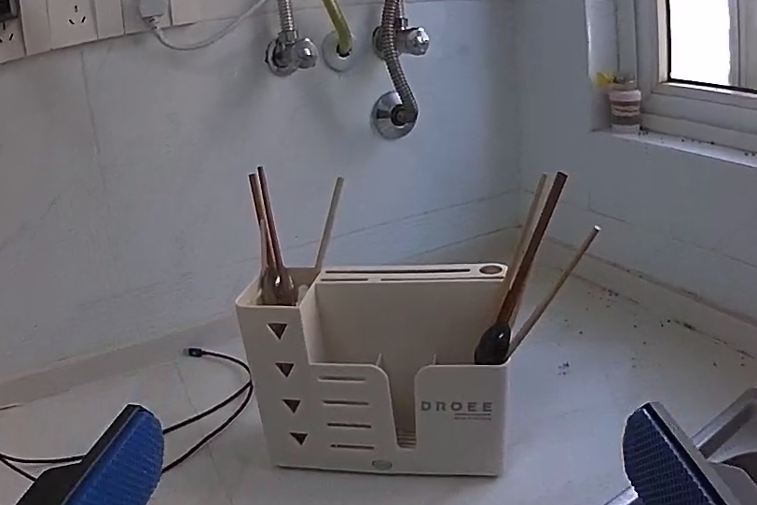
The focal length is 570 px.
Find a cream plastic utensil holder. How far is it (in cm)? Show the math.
Position in the image: (366, 375)
Opposite edges: (252, 375), (507, 370)
Apparent span = √((507 − 252)² + (375 − 370)²) = 255 px
Actual span ≈ 20.4 cm
Distance = focal length × actual span / apparent span = 570 × 20.4 / 255 = 45.6 cm
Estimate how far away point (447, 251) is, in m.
0.865
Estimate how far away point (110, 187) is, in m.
0.605
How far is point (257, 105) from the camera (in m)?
0.665
